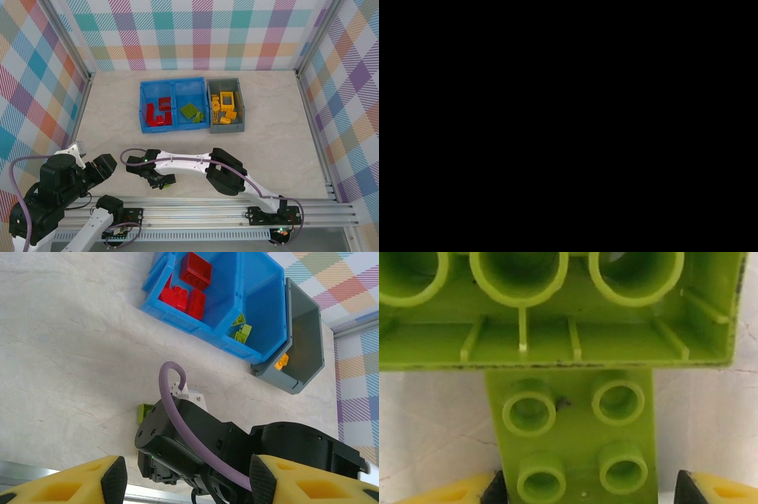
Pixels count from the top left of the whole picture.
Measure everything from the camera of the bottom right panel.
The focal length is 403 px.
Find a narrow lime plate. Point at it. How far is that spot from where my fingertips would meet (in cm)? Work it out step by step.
Where the fingertips would meet: pixel (590, 493), depth ≈ 9.3 cm
Narrow lime plate: pixel (573, 494), depth ≈ 8.6 cm
Forward = object depth - fingertip depth = 8.6 - 9.3 = -0.7 cm
Right of the fingertips ≈ -0.4 cm
Down from the fingertips ≈ -0.2 cm
Distance = √(forward² + right² + down²) = √((-0.7)² + (-0.4)² + (-0.2)²) = 0.8 cm
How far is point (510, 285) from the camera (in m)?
0.06
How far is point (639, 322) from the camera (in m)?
0.07
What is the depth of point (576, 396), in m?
0.08
